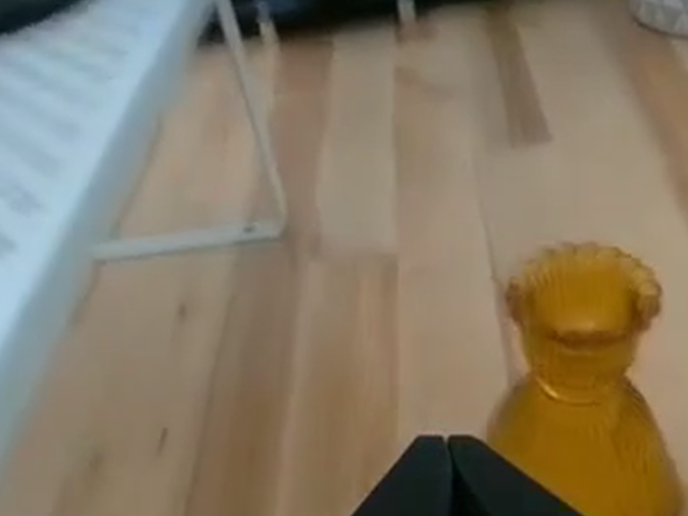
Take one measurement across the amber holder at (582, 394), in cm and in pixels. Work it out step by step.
True size ~ 4.6 cm
Opposite edges: (496, 412), (644, 397)
Size in the image = sqrt((644 - 496)**2 + (412 - 397)**2) = 149 px
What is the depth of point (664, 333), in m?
0.307
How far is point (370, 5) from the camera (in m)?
0.591
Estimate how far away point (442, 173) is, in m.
0.422
